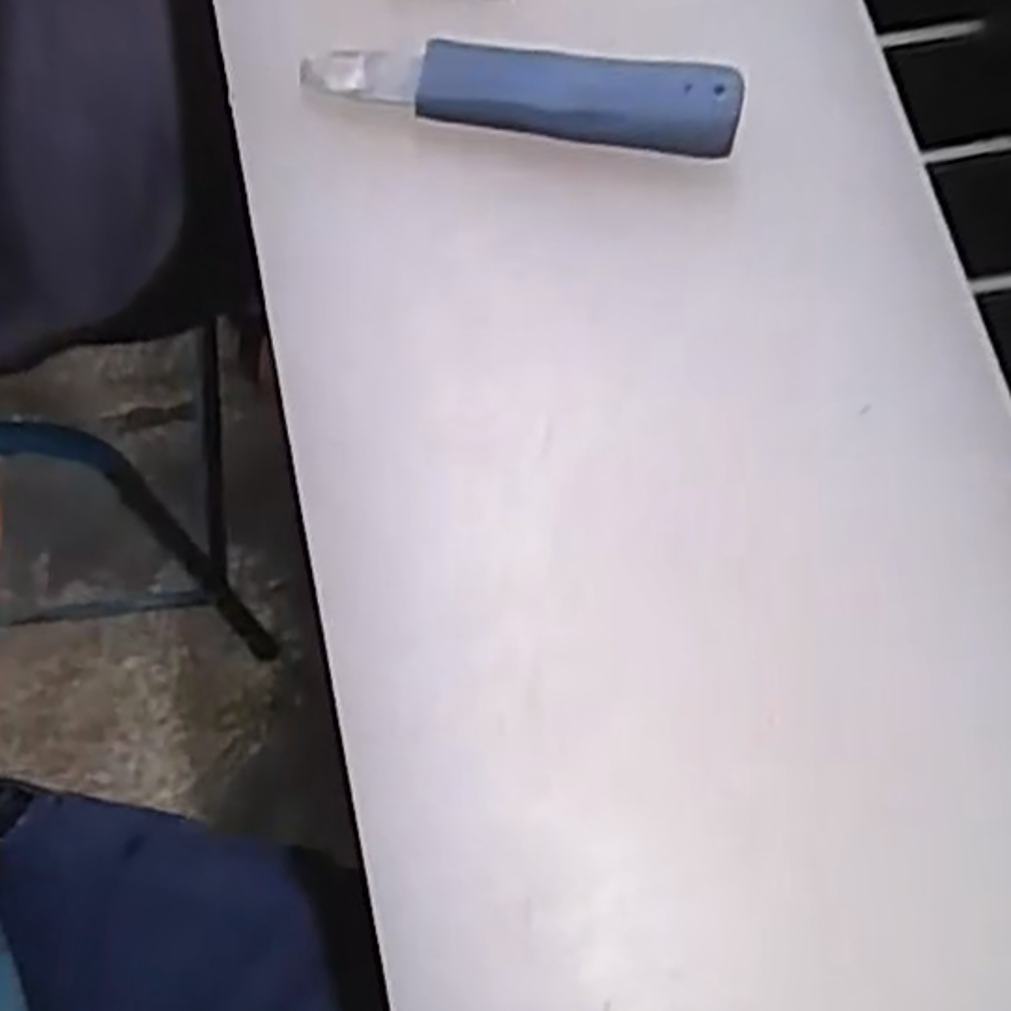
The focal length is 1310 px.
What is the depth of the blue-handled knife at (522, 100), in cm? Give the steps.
Edge pixels: (302, 72), (742, 117)
Actual size parallel to the image plane ≈ 16.1 cm
Size in pixels = sqrt((742 - 302)^2 + (117 - 72)^2) = 442 px
Depth = focal length * actual size / size in pixels = 1310 * 16.1 / 442 = 47.7 cm
